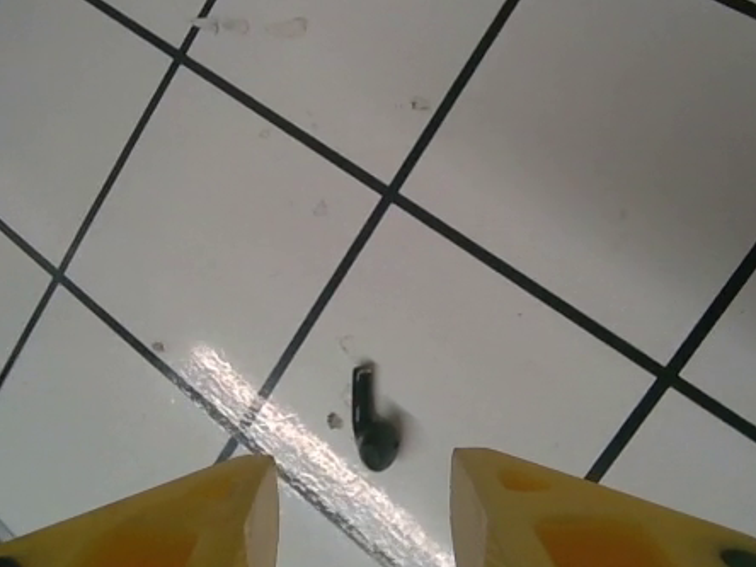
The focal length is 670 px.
Counting only the direction the gripper points, the black earbud is ahead of the jaw tips by 98 mm.
Seen from the wrist camera, the black earbud is offset from the fingertips by 7 mm right.
